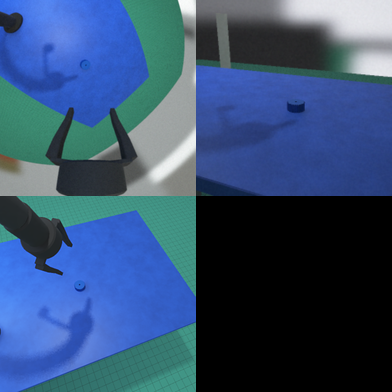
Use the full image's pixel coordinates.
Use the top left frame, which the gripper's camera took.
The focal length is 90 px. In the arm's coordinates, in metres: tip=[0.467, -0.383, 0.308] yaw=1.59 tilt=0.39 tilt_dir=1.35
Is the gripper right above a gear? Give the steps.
Gear: pixel (85, 64)
Where the gripper would land: (69, 67)
Gap right in the picture: about 0.071 m
Gap up in the picture: about 0.012 m
Picture right, in the arm's axes = (cos(yaw), sin(yaw)) = (cos(1.59), sin(1.59)) = (-0.019, 1.000)
Picture up, in the arm's axes = (-sin(yaw), cos(yaw)) = (-1.000, -0.019)
Move = gap right * picture right + gap up * picture up = 0.071 * (-0.019, 1.000) + 0.012 * (-1.000, -0.019) = (-0.013, 0.071) m
Target = tip + move = (0.467, -0.383) + (-0.013, 0.071) = (0.454, -0.312) m
Distance to move = sqrt((-0.013)^2 + 0.071^2) = 0.072 m
Lined up (within 0.02 m)? 0.072 >= 0.02, so no
